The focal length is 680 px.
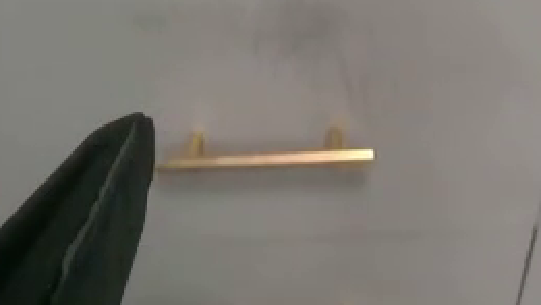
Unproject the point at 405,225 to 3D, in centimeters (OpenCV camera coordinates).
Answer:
(11.6, 6.2, 56.8)

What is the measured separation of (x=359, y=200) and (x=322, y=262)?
0.302 feet

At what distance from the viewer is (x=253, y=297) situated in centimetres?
65.1

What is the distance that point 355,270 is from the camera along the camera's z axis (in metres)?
0.617

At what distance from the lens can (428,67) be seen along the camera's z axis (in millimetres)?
449

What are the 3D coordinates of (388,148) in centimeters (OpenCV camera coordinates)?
(9.0, -0.3, 50.4)

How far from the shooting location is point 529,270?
2.046 feet

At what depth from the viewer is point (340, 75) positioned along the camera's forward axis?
0.457 m

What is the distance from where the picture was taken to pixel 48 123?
49.6 centimetres

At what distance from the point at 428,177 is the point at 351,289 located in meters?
0.166

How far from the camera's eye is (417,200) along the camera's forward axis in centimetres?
54.2

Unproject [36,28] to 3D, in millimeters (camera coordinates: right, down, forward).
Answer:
(-142, -77, 439)

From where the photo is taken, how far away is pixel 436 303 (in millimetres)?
663

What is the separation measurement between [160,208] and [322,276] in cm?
16.5

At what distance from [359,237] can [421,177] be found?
0.090 meters

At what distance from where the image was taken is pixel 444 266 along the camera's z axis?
0.619m
